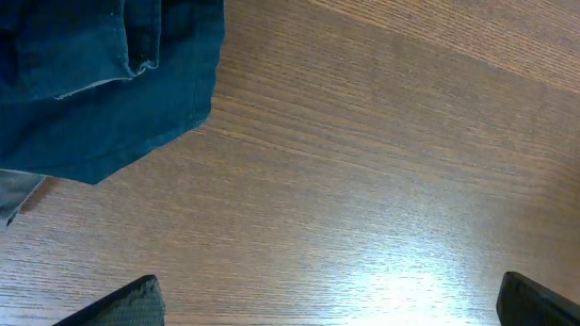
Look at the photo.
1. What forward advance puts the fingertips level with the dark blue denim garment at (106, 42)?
Something like 5.3 centimeters.
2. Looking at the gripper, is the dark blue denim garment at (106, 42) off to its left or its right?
Looks like left.
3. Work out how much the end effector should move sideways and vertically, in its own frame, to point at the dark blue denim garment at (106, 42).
Move the gripper 7.7 centimeters left and 6.0 centimeters up.
